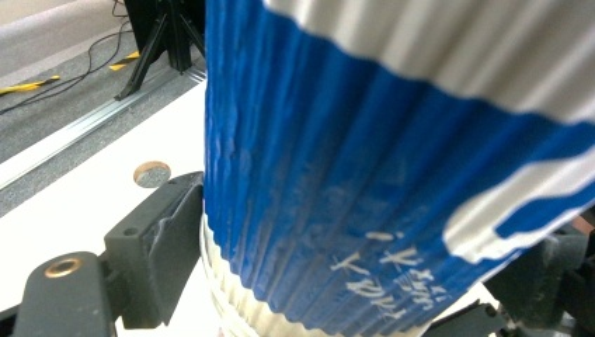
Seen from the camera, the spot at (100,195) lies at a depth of 39.4 centimeters.
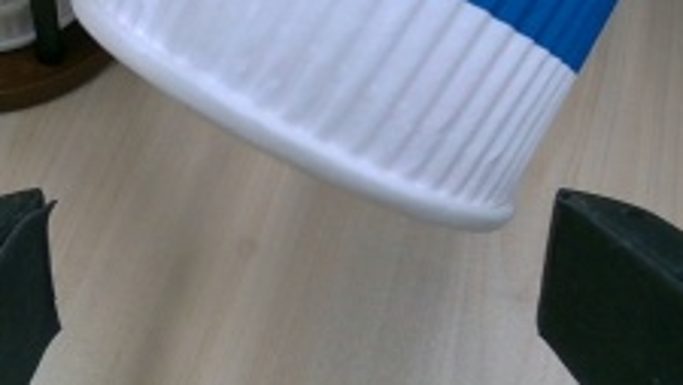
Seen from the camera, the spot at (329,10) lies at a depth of 7.0 centimeters.
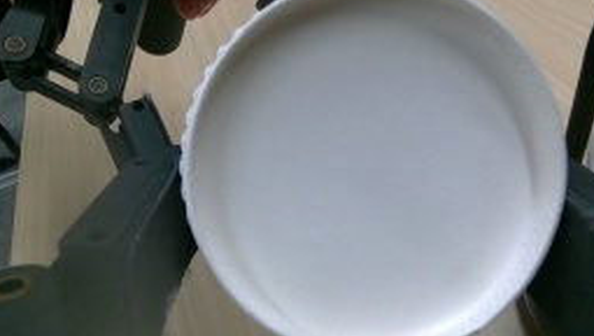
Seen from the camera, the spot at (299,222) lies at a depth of 8.0 centimeters.
